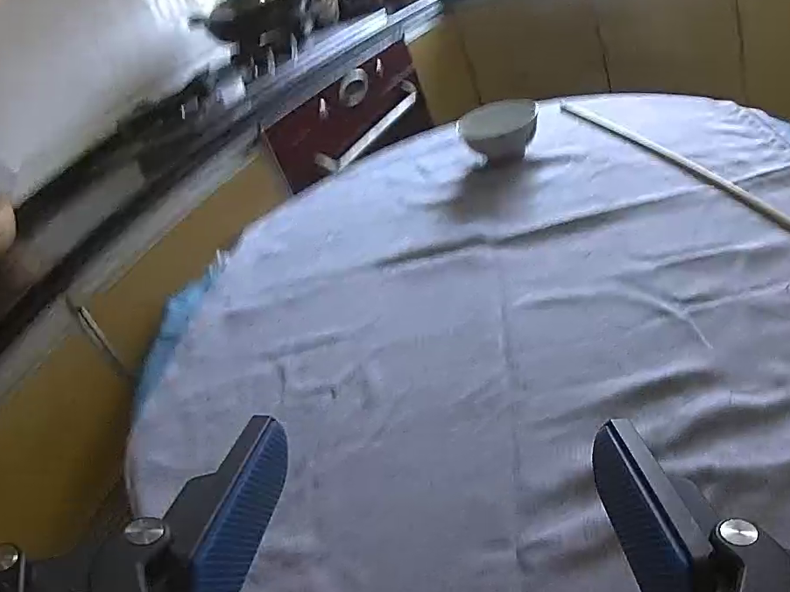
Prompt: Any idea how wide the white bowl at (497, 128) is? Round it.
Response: The real width of the white bowl at (497, 128) is roughly 10 centimeters.

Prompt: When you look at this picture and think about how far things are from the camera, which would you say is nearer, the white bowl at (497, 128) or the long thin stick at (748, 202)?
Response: The nearer to the camera, of the white bowl at (497, 128) and the long thin stick at (748, 202), is the long thin stick.

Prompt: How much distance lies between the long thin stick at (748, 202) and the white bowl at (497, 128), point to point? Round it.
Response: Taking depth into account, the long thin stick at (748, 202) and the white bowl at (497, 128) are 38 centimeters apart.

